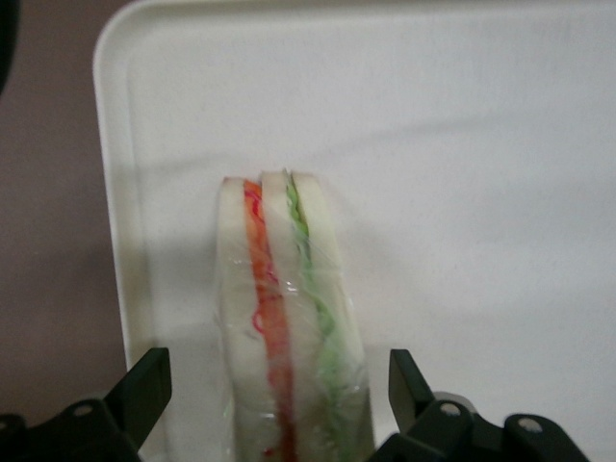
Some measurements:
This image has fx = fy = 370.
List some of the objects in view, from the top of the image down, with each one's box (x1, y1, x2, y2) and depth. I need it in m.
white tray: [94, 1, 616, 462], 0.193 m
wrapped sandwich: [218, 172, 373, 462], 0.132 m

